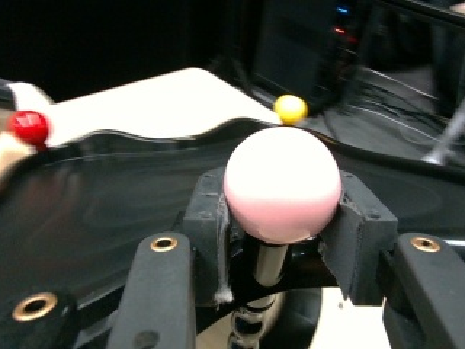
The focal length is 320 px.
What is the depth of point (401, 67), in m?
2.00
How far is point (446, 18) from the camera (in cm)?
85.6
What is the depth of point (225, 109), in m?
0.59
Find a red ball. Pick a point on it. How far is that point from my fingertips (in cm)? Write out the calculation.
Where the fingertips would meet: pixel (272, 192), depth: about 11.2 cm
Red ball: pixel (29, 125), depth: about 34.5 cm
Ahead = object depth - fingertip depth = 34.5 - 11.2 = 23.3 cm
Right of the fingertips: about -24.9 cm
Down from the fingertips: about -5.9 cm
Total distance = sqrt(ahead^2 + right^2 + down^2) = sqrt(23.3^2 + (-24.9)^2 + (-5.9)^2) = 34.6 cm
